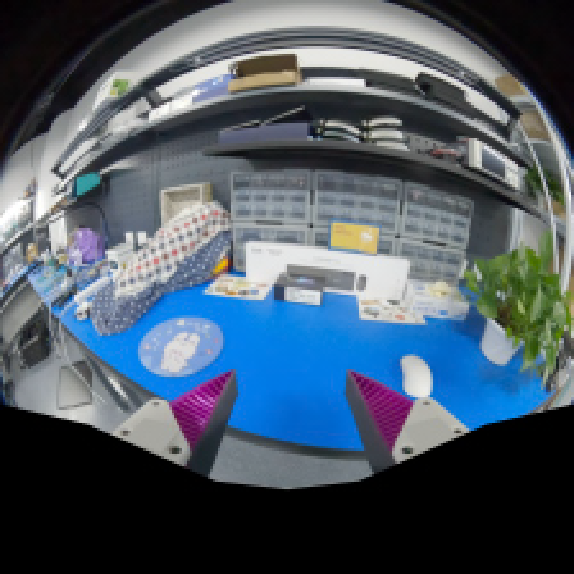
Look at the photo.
### Is the point at column 303, row 311 nearer than 1400 mm to the camera or not? (Y/N)
Y.

### distance the white keyboard box seen at column 326, row 262 and the point at column 329, row 219
Write "not visible" for anything that's not in the picture.
About 141 mm.

### What's the z-distance of the white mouse seen at column 418, row 380 from the camera? Write "not visible" for anything that's not in the picture.
About 340 mm.

